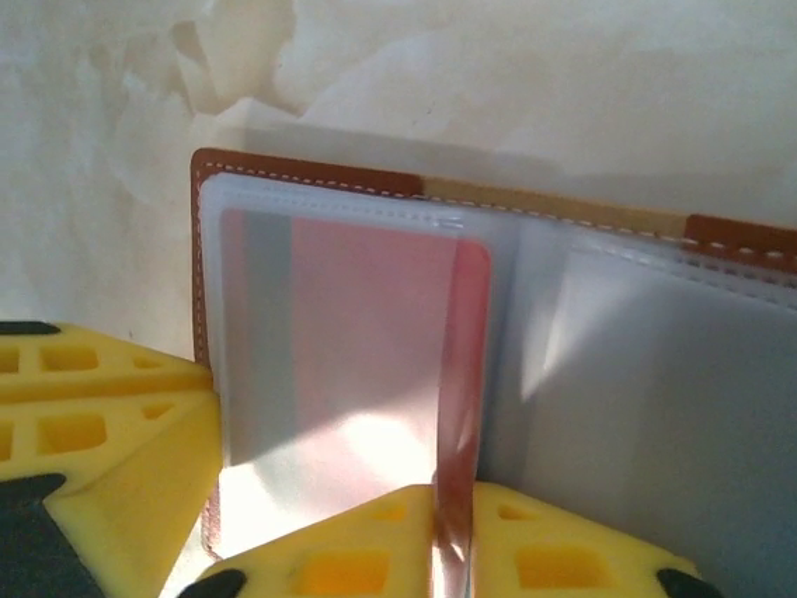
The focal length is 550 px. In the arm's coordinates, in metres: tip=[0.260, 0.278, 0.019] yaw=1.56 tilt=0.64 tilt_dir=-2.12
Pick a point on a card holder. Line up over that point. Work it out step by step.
Card holder: pixel (688, 396)
Going straight down, the gripper lands at: (474, 494)
Gap right in the picture ≈ 0.035 m
Gap up in the picture ≈ 0.023 m
Picture right, in the arm's axes = (cos(yaw), sin(yaw)) = (cos(1.56), sin(1.56)) = (0.011, 1.000)
Picture up, in the arm's axes = (-sin(yaw), cos(yaw)) = (-1.000, 0.011)
Move = gap right × picture right + gap up × picture up = 0.035 × (0.011, 1.000) + 0.023 × (-1.000, 0.011) = (-0.023, 0.035) m
Goal = tip + move = (0.260, 0.278) + (-0.023, 0.035) = (0.237, 0.313) m
Distance to move = √((-0.023)² + 0.035²) = 0.042 m
Already lined up (within 0.02 m)? 0.042 ≥ 0.02, so no
